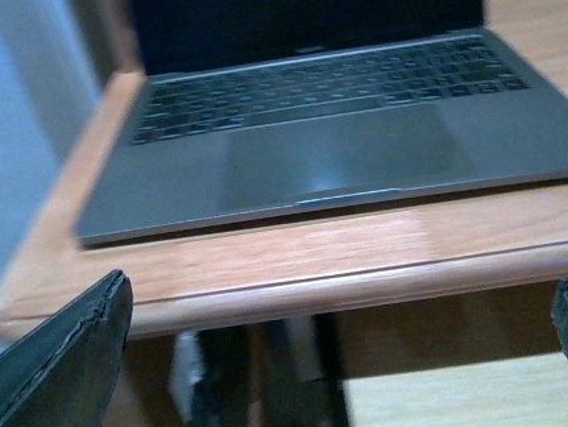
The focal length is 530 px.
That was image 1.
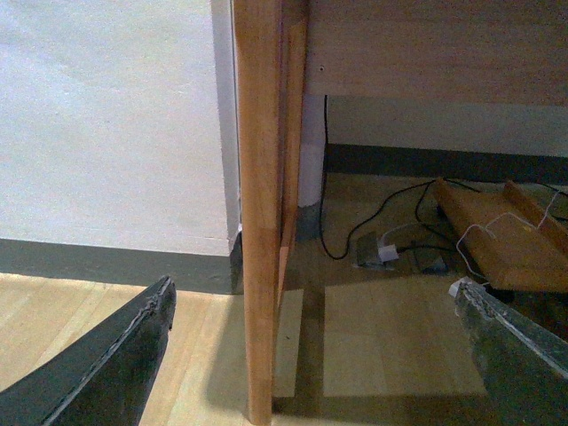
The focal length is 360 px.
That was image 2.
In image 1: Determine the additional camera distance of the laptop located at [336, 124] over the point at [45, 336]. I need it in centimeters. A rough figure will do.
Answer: 26 cm.
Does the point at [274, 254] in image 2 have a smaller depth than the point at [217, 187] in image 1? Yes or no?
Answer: No.
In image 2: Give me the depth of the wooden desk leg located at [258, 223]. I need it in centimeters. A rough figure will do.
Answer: 36 cm.
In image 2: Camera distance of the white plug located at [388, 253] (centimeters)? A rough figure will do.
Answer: 102 cm.
